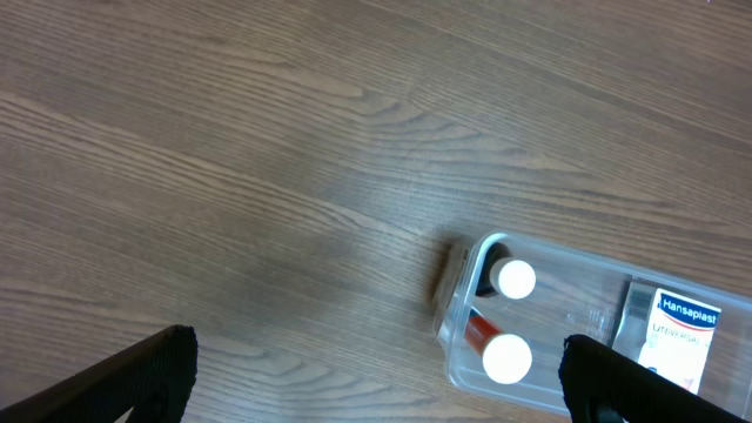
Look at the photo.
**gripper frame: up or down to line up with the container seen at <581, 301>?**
down

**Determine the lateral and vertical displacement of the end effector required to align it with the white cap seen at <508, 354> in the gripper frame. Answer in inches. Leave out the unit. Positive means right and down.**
[3.6, 5.2]

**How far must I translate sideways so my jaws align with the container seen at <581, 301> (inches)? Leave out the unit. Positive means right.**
8.8

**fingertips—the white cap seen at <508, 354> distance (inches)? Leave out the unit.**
7.9

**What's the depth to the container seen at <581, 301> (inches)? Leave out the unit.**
16.4

